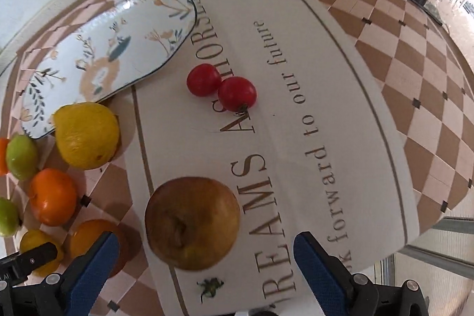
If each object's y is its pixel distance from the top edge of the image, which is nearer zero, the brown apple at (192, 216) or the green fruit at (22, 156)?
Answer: the green fruit
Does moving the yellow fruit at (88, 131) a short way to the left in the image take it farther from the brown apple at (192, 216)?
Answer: yes
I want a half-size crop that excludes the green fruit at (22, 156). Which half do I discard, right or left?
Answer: left
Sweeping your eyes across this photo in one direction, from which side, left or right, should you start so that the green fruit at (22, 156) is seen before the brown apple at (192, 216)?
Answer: left
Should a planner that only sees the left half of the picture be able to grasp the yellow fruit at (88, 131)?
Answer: yes
